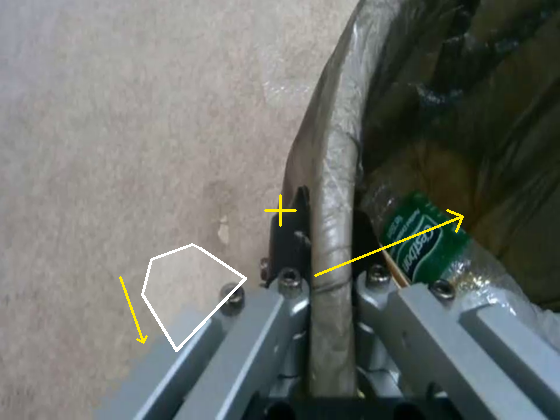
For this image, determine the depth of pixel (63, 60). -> It's roughly 47.2 cm from the lens.
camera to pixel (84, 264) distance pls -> That's 38.5 cm.
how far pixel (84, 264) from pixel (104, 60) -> It comes to 26.1 cm.
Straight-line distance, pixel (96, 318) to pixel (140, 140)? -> It comes to 19.9 cm.
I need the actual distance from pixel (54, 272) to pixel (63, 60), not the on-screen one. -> Best guess: 27.2 cm.
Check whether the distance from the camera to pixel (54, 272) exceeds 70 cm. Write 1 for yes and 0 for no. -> 0
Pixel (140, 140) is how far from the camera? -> Close to 43.4 cm.
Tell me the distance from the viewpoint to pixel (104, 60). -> It's about 47.3 cm away.
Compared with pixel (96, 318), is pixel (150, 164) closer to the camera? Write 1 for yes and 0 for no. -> 0
